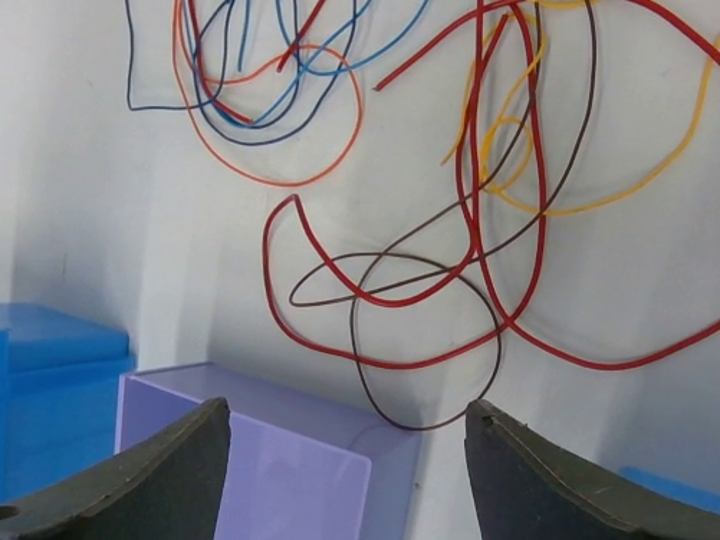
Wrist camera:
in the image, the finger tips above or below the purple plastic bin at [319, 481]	above
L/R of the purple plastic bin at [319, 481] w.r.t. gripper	left
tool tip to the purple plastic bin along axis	78 millimetres
